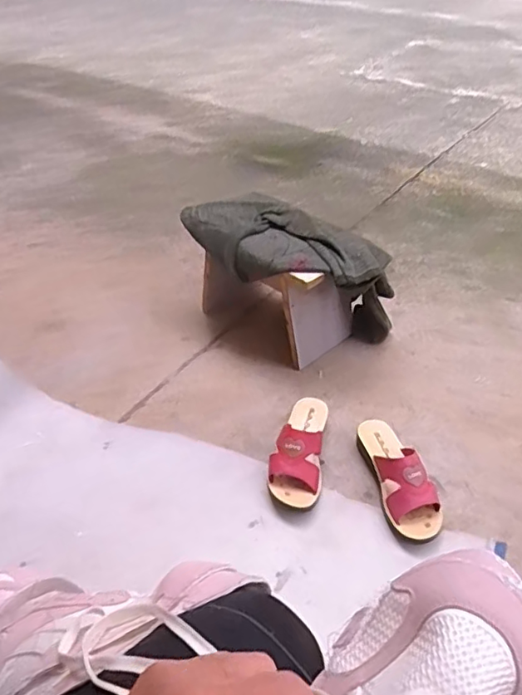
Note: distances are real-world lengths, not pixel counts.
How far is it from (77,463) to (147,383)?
0.225 metres

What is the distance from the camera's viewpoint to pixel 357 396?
107.3 centimetres

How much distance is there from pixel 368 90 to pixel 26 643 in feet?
8.622

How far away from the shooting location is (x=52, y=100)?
2.416 metres

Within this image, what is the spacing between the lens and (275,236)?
1.090 m

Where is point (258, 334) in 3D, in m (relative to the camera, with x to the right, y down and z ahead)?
(-0.005, -0.029, 1.231)

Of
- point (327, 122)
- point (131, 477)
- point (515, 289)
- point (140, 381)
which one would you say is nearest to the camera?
point (131, 477)

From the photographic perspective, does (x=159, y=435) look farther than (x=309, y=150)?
No

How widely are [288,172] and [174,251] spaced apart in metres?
0.579

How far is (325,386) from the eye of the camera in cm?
108.7

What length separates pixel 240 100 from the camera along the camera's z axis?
7.658 feet

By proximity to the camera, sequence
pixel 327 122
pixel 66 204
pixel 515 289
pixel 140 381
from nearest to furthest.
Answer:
pixel 140 381 → pixel 515 289 → pixel 66 204 → pixel 327 122

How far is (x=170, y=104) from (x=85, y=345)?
60.55 inches

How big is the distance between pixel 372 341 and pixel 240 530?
497 mm

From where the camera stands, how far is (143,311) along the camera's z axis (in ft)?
4.267

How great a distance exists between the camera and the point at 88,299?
4.402ft

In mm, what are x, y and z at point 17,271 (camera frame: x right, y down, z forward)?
(-636, -198, 1467)

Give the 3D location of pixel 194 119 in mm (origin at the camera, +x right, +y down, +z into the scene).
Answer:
(-265, -906, 2224)

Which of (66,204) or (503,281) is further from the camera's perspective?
(66,204)

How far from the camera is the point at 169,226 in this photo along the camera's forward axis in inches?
61.72

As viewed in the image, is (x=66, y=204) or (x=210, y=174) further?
(x=210, y=174)

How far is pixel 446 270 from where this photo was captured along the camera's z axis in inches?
55.37

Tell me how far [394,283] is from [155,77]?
186.1cm
